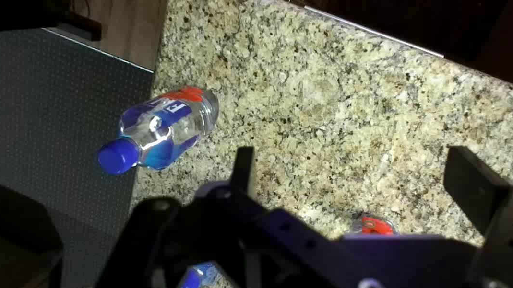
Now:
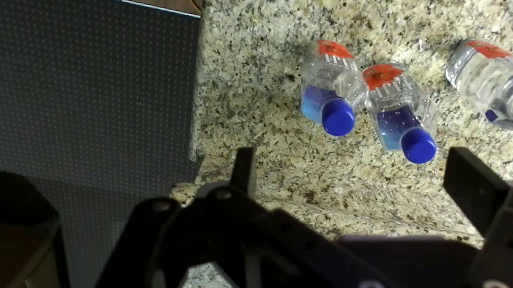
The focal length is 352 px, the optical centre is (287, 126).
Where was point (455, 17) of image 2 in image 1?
[356, 190]
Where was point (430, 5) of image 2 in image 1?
[332, 176]
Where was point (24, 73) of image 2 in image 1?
[65, 118]
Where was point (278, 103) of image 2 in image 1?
hidden
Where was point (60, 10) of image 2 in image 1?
[105, 73]
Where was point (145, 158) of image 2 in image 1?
hidden
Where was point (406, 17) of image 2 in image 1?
[310, 182]
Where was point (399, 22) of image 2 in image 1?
[305, 184]
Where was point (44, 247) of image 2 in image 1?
[40, 277]
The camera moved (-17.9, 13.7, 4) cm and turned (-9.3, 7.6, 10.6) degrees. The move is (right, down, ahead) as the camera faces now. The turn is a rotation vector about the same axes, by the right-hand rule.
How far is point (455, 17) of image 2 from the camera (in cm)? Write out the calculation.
In image 1: (356, 190)
Lens distortion: small
With the camera's turn undone = (356, 190) rotated by (9.3, -7.6, -10.6) degrees = (313, 123)
Parallax in x = 313 - 455 = -142 px
Pixels from centre = 313 - 287 = 26 px
Depth = (focal length * move right - pixels from centre * move ahead) / parallax = (352 * (-17.9) - 26 * 4) / (-142) = (-6300.8 - 104) / (-142) = -6404.8 / (-142) = 45.1 cm
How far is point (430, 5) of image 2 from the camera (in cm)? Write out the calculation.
In image 1: (332, 176)
Lens distortion: small
With the camera's turn undone = (332, 176) rotated by (9.3, -7.6, -10.6) degrees = (288, 114)
Parallax in x = 288 - 430 = -142 px
Pixels from centre = 288 - 287 = 1 px
Depth = (focal length * move right - pixels from centre * move ahead) / parallax = (352 * (-17.9) - 1 * 4) / (-142) = (-6300.8 - 4) / (-142) = -6304.8 / (-142) = 44.4 cm
